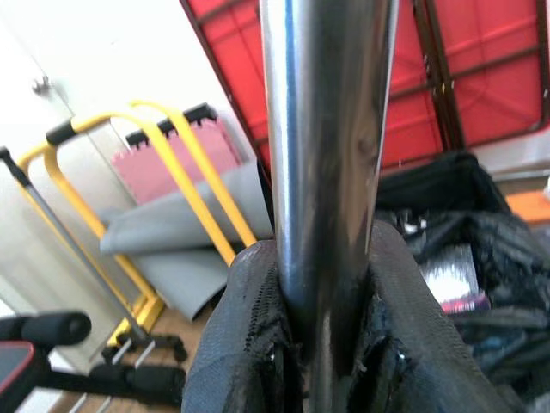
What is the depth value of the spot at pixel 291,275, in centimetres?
6.7 cm
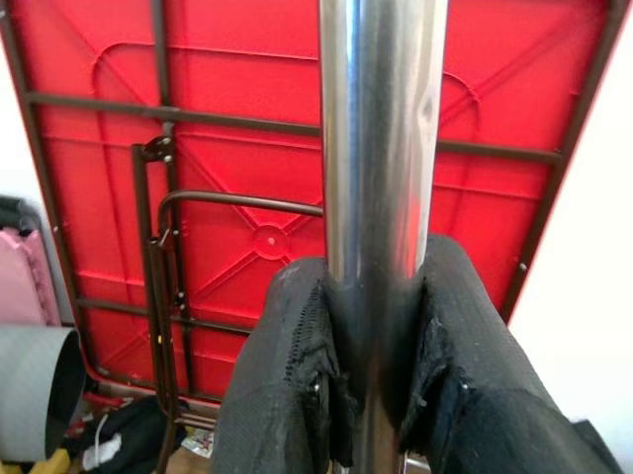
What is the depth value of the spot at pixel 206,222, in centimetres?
73.0 cm
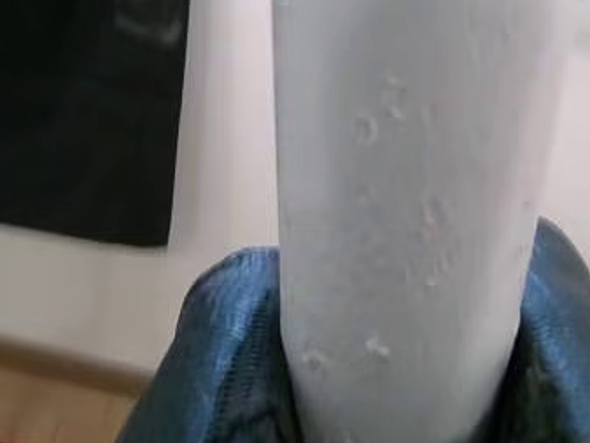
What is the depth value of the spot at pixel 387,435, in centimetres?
6.8 cm
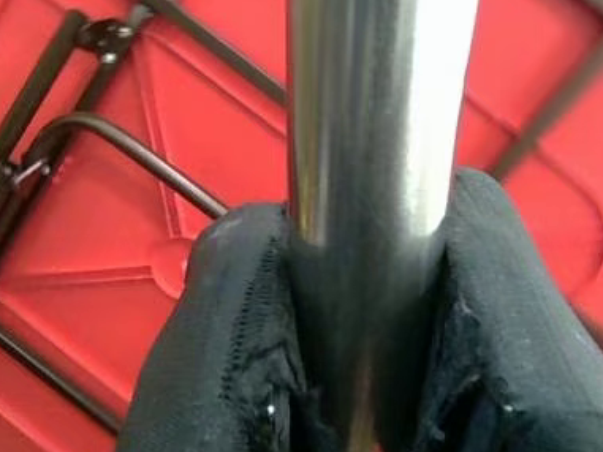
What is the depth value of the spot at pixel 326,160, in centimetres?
6.6 cm
